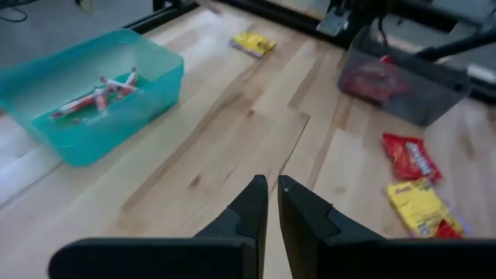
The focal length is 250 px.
Is there more horizontal room between the red packet seen at column 414, row 166 and the right edge of the photo than between it and the left edge?
=> No.
Which border of the frame, right or left, lies nearest the red packet seen at column 414, row 166?
=> Right.
Swiping the yellow packet seen at column 422, row 210 away from the gripper: left or right, from the camera's view?
=> Right.
